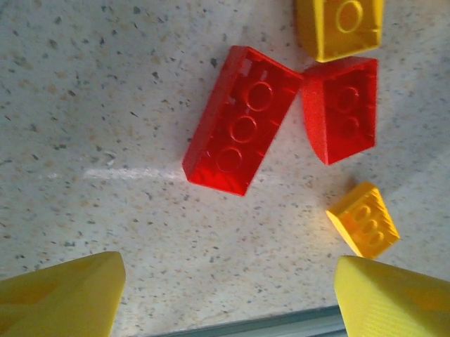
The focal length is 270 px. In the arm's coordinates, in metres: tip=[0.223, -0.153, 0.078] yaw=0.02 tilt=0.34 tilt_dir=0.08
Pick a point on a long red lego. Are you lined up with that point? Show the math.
Long red lego: pixel (243, 119)
Spot straight below the gripper: (187, 178)
Error right in the image ≈ 0.024 m
Error up in the image ≈ 0.038 m
Image right, in the arm's axes = (cos(yaw), sin(yaw)) = (cos(0.02), sin(0.02)) = (1.000, 0.020)
Image up, in the arm's axes = (-sin(yaw), cos(yaw)) = (-0.020, 1.000)
Move = error right × image right + error up × image up = 0.024 × (1.000, 0.020) + 0.038 × (-0.020, 1.000) = (0.023, 0.038) m
Goal = tip + move = (0.223, -0.153) + (0.023, 0.038) = (0.246, -0.115) m
Distance to move = √(0.023² + 0.038²) = 0.044 m
Lined up (within 0.02 m)? 0.044 ≥ 0.02, so no
